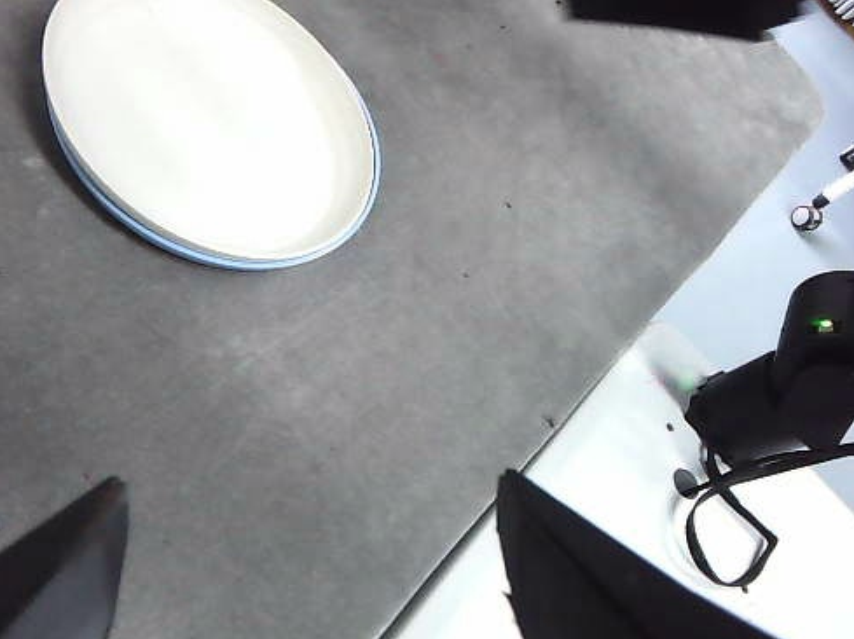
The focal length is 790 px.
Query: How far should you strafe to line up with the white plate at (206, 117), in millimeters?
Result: 67 to the left
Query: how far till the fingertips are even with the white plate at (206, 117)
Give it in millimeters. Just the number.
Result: 387
